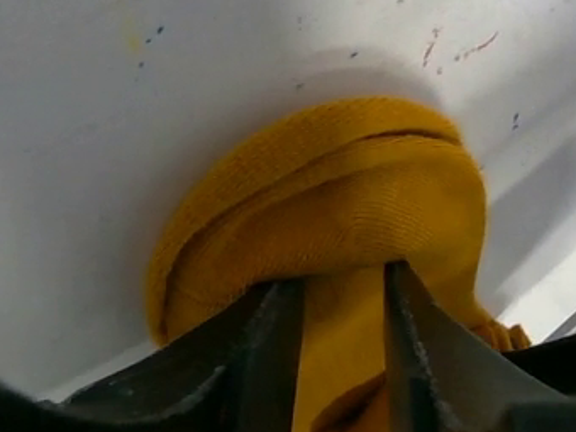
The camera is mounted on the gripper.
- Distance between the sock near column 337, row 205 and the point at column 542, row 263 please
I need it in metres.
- 0.156 meters
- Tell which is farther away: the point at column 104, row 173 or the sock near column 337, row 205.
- The sock near column 337, row 205
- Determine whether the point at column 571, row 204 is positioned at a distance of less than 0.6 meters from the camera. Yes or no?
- Yes
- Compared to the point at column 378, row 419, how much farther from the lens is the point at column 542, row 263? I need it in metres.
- 0.066 meters
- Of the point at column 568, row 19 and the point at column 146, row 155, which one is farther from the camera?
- The point at column 568, row 19
